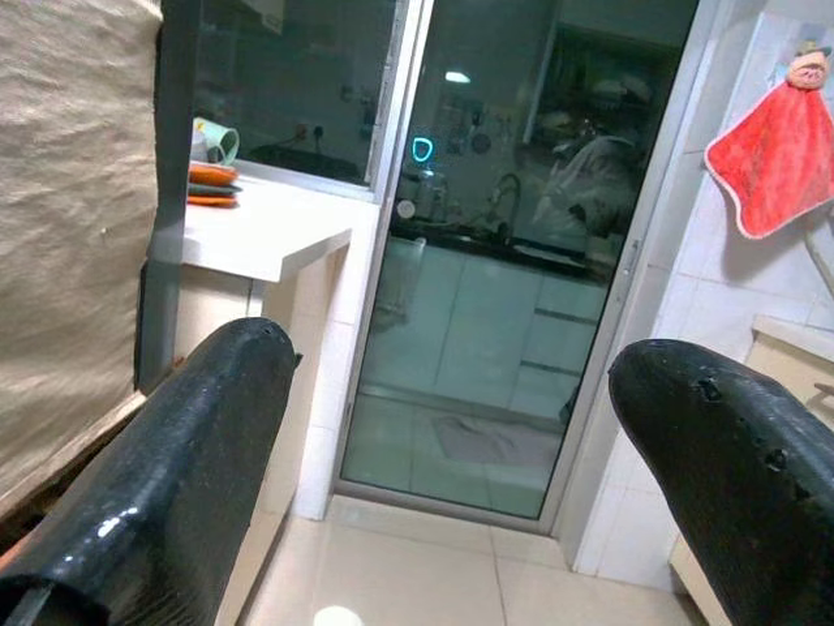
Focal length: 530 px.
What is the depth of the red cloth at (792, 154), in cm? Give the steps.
Real size ≈ 21.2 cm
Edge pixels: (761, 99), (821, 205)
Size in pixels = sqrt((821 - 761)^2 + (205 - 99)^2) = 122 px
Depth = focal length * real size / size in pixels = 530 * 21.2 / 122 = 92.1 cm
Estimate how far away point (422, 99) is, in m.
1.128
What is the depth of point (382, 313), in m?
1.300
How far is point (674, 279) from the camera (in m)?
1.009
